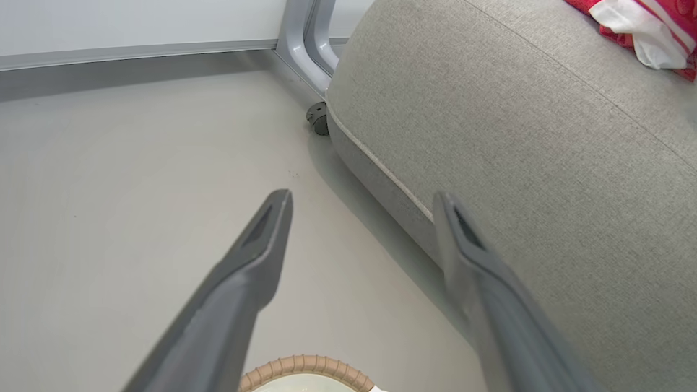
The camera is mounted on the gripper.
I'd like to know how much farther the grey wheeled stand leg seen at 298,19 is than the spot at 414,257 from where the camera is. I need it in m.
~0.092 metres
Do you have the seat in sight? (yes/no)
yes
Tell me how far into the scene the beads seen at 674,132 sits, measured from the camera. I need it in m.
can't see any beads
